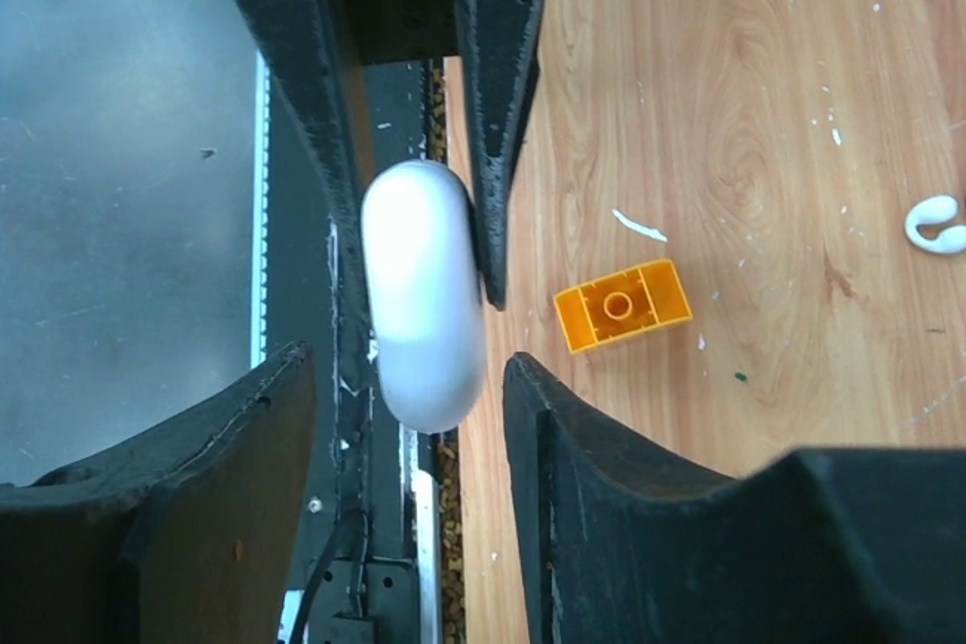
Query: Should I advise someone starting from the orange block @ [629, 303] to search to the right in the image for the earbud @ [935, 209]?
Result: yes
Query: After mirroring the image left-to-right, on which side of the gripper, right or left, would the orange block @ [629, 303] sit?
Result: left
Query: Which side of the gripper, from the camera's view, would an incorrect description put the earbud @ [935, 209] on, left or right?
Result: left
